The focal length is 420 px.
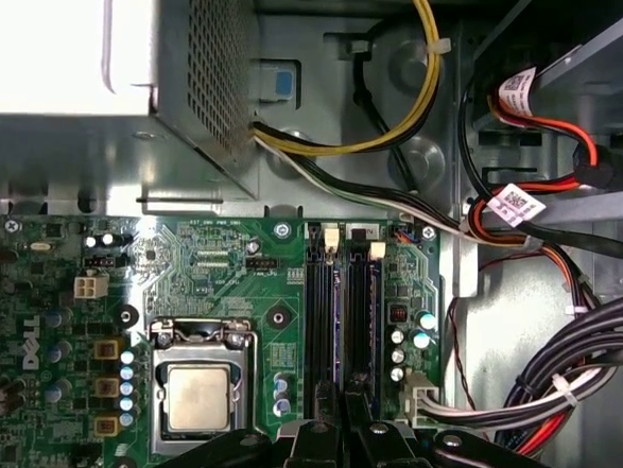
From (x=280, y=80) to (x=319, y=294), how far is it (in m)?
0.114

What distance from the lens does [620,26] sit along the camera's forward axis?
0.115 metres

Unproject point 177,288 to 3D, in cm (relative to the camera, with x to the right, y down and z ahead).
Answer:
(-6.6, 2.7, 20.8)

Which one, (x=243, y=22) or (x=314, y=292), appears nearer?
(x=243, y=22)

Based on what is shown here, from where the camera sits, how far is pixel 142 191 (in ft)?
0.608

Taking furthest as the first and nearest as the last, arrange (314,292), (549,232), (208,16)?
(314,292) > (549,232) > (208,16)

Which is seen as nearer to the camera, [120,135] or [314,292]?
[120,135]

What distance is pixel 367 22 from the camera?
0.223 metres

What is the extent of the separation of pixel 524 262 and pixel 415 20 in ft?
0.468

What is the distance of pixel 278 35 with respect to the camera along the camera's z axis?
0.222 metres

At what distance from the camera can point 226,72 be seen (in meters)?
0.131

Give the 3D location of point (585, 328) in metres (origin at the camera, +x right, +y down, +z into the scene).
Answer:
(0.103, 0.036, 0.156)

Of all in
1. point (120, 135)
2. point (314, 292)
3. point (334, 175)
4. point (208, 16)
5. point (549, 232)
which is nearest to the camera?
point (120, 135)

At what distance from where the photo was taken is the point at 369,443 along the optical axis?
0.100 meters

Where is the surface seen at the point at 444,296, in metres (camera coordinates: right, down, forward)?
(0.069, 0.033, 0.219)

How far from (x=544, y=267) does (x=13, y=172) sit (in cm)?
24.5

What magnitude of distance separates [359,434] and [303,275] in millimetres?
107

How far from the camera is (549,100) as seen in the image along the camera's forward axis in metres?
0.166

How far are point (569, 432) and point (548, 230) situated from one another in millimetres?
152

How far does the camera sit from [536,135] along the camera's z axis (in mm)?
217

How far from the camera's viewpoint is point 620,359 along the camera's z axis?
150 millimetres

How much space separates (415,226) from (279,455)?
0.135 meters

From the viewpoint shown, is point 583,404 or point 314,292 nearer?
point 314,292
